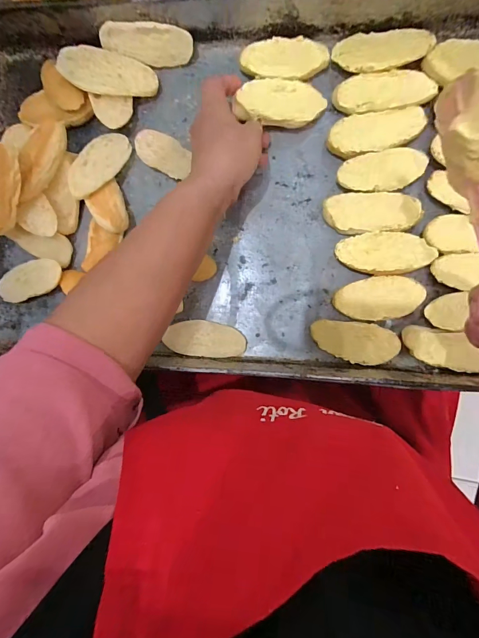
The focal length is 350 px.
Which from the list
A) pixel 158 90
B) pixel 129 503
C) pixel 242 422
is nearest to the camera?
pixel 129 503

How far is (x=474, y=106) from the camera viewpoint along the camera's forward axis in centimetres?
19.6

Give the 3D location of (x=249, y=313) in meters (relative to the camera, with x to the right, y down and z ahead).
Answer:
(0.011, -0.006, 0.399)

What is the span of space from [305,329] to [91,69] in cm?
36.4

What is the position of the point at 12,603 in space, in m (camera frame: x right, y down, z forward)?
(-0.076, 0.096, 0.117)

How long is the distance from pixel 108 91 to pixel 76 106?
0.041 metres

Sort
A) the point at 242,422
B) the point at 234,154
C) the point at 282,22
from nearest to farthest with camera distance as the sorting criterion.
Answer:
1. the point at 242,422
2. the point at 234,154
3. the point at 282,22

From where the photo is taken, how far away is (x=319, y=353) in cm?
39.0

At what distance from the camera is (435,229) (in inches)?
14.23

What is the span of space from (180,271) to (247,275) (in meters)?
0.122

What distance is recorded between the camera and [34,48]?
0.412m

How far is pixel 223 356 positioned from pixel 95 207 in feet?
0.720

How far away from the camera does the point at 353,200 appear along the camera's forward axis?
368 mm

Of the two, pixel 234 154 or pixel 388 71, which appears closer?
pixel 234 154

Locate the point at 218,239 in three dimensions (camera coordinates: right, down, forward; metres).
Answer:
(-0.024, -0.091, 0.399)

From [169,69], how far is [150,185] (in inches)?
5.16

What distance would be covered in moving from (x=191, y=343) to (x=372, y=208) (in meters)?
0.244

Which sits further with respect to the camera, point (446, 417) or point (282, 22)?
point (446, 417)

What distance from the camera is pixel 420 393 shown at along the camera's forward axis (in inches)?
15.95

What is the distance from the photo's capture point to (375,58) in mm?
353

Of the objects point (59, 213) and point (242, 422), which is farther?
point (59, 213)

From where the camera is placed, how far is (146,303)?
0.268 metres

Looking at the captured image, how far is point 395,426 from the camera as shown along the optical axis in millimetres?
384
